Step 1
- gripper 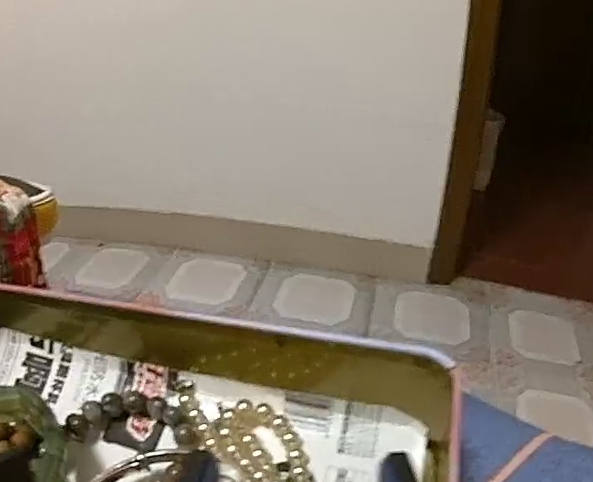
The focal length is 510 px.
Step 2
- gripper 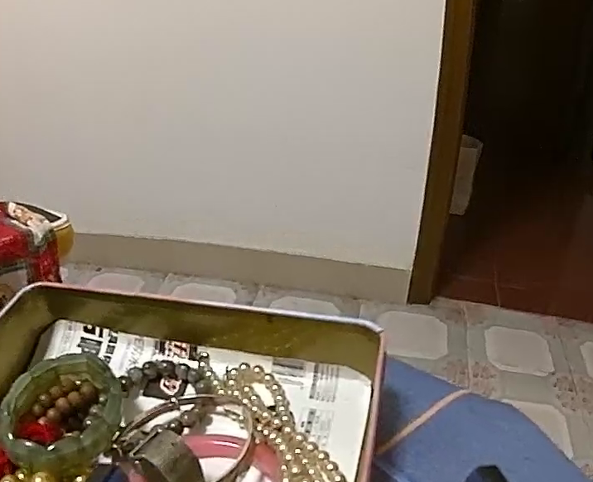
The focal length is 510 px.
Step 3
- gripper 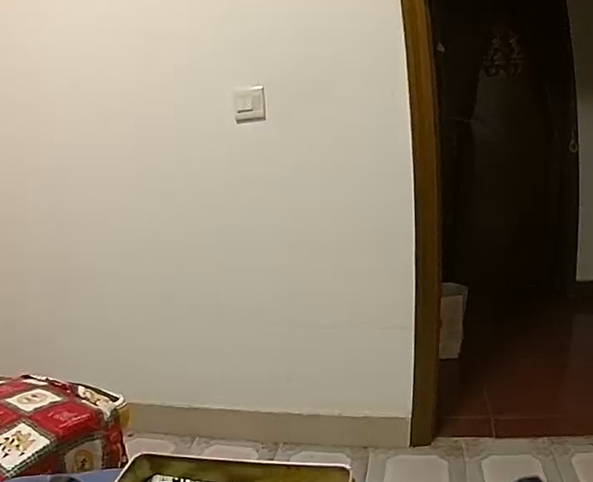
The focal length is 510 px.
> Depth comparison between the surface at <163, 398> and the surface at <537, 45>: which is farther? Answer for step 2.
The surface at <537, 45>.
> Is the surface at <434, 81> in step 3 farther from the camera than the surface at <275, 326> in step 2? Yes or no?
Yes.
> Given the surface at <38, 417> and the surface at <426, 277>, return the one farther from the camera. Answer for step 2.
The surface at <426, 277>.
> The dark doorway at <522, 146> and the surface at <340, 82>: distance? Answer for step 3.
Approx. 1.84 metres.
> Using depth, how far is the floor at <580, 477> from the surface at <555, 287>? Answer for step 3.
Approx. 1.85 metres.
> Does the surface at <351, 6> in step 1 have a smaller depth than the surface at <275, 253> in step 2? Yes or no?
Yes.
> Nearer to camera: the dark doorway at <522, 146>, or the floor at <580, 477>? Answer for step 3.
The floor.
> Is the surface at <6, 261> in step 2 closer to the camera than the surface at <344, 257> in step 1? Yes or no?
Yes.
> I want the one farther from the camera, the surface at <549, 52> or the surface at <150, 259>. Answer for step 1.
The surface at <549, 52>.
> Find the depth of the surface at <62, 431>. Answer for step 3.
Approx. 0.57 metres.
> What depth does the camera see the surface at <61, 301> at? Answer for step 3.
Approx. 1.60 metres.
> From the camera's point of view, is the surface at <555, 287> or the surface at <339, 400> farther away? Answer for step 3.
The surface at <555, 287>.
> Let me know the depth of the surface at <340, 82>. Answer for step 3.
Approx. 1.32 metres.
